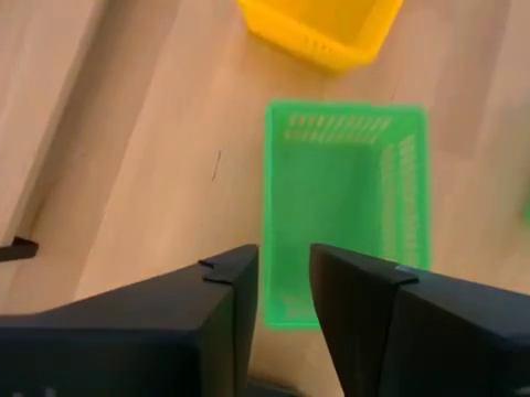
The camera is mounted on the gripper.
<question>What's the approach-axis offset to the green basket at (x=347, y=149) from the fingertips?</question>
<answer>about 20.5 centimeters</answer>
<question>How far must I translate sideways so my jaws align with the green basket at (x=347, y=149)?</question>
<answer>right 7.2 centimeters</answer>
